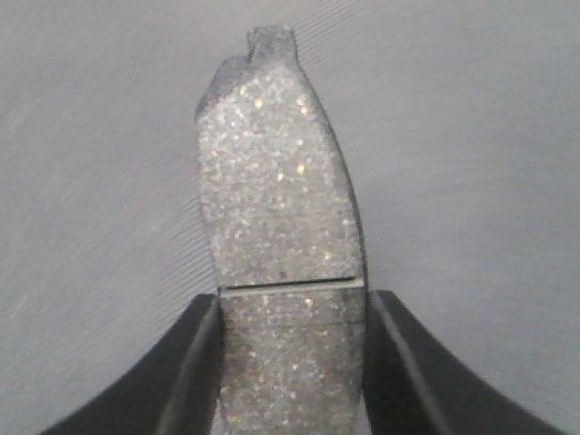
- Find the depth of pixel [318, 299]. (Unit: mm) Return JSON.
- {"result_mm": 109}
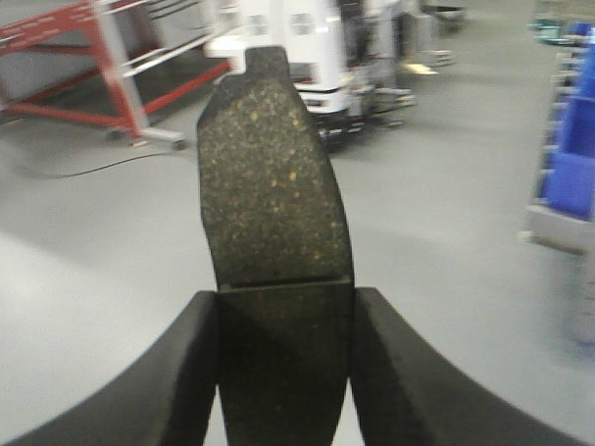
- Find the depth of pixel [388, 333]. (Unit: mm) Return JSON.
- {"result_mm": 96}
